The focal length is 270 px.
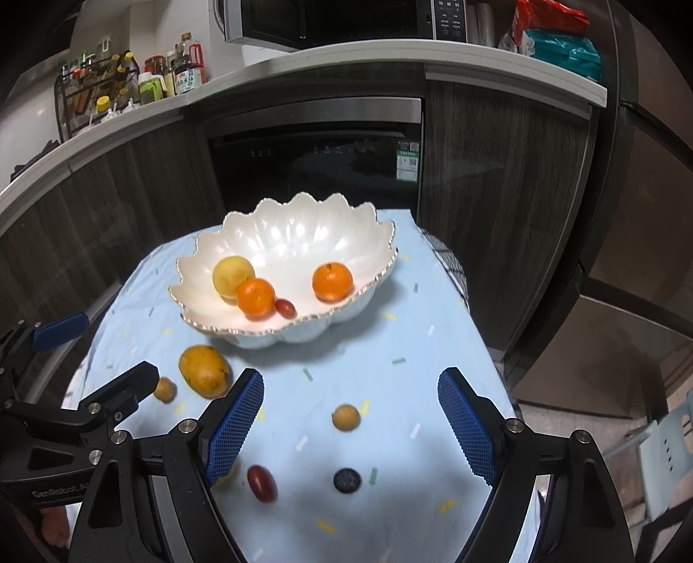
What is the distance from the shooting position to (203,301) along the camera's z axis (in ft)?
0.993

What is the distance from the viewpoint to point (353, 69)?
36.5 centimetres

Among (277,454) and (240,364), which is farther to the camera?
(240,364)

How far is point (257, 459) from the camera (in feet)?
0.624

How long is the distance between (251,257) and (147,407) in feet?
0.856

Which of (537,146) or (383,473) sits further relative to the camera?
(537,146)

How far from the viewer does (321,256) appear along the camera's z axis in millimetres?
386

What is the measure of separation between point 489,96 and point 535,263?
1.181ft

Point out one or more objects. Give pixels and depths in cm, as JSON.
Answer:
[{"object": "white scalloped bowl", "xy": [302, 225], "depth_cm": 40.8}, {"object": "dark blueberry", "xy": [347, 480], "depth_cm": 16.8}, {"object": "mango", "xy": [203, 371], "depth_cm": 22.2}, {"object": "red grape tomato", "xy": [262, 483], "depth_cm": 16.3}]

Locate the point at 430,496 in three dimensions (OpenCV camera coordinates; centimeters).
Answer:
(6.2, 15.3, 15.9)

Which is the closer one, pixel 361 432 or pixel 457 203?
pixel 361 432

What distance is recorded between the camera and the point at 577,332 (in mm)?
408

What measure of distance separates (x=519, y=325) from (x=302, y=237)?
587 mm

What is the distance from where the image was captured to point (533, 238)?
0.451 metres

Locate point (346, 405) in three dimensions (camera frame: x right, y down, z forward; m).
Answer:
(-0.004, 0.088, 0.211)

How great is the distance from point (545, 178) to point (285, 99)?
1.808 feet

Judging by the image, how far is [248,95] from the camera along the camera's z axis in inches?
18.19

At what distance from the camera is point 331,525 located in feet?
0.485
